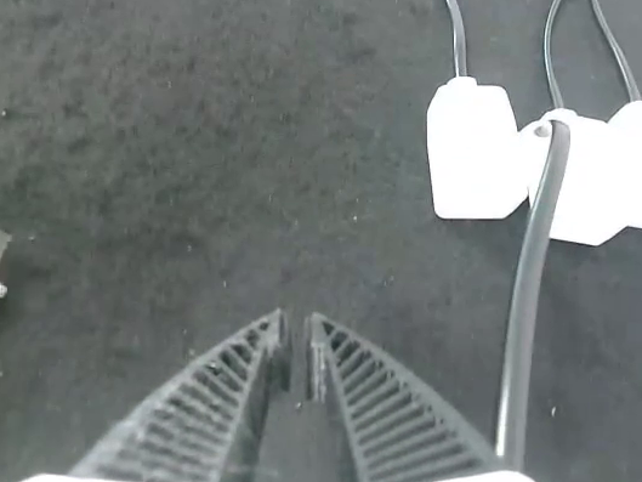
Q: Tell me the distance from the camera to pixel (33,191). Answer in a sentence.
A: The camera is 197mm from pixel (33,191).
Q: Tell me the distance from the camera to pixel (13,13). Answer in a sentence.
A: The camera is 219mm from pixel (13,13).
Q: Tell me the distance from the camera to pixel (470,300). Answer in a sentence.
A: The camera is 207mm from pixel (470,300).
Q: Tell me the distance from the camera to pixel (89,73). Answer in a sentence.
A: The camera is 215mm from pixel (89,73).
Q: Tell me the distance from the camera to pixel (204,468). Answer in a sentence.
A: The camera is 85mm from pixel (204,468).
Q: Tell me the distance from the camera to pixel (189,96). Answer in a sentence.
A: The camera is 218mm from pixel (189,96).
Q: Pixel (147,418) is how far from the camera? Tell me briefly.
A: 94mm from the camera.
